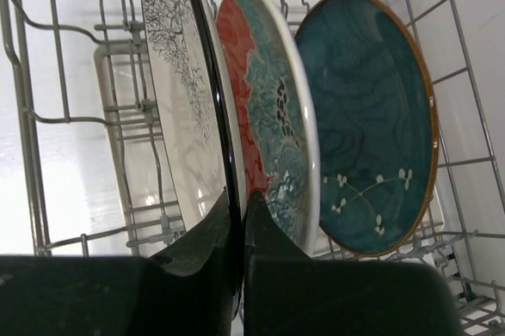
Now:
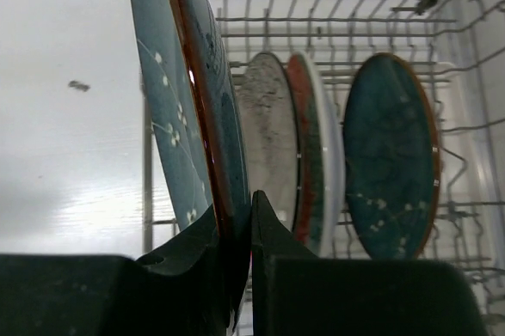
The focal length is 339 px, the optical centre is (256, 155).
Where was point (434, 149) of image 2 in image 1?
[431, 101]
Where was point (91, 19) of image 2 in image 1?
out of view
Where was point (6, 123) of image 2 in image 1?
out of view
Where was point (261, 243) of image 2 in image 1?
on the gripper
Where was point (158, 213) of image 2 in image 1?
[60, 230]
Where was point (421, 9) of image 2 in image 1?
out of view
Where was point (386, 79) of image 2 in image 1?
[345, 26]
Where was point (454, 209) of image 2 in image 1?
hidden
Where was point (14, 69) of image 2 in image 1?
out of view
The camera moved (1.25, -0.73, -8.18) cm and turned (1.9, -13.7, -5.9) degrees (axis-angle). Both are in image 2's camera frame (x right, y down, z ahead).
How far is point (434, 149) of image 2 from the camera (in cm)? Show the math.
Match in image 1: (431, 101)
Lens distortion: small
Corrected for the turn = (431, 101) rotated by (-1.9, 13.7, 5.9) degrees = (555, 130)
Shift in x = 555 - 434 = 121 px
Pixels from centre = 555 - 256 = 299 px
Depth = (focal length * move right - pixels from centre * move ahead) / shift = (339 * 1.25 - 299 * (-8.18)) / 121 = (423.75 - (-2445.82)) / 121 = 2869.57 / 121 = 23.7 cm
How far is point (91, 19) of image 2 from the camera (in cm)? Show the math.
Match in image 1: out of view, so can't triangulate
Depth by eye ≈ 49.7 cm
